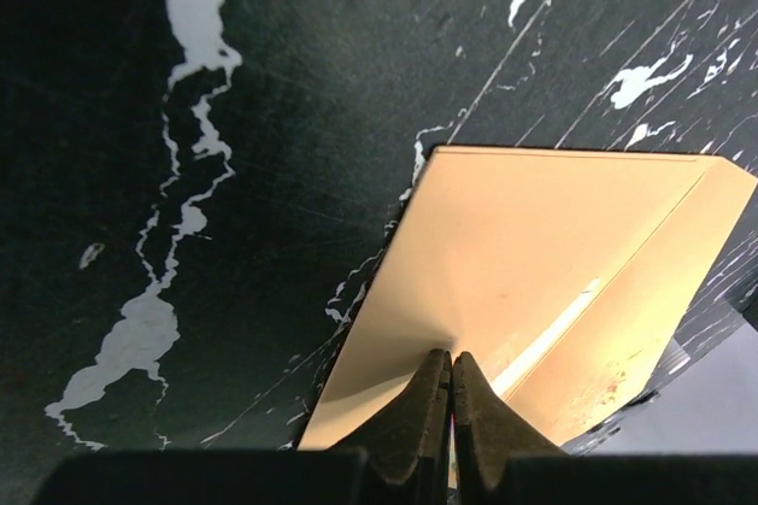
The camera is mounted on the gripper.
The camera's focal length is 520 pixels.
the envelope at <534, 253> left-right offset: 0.022 m to the right.
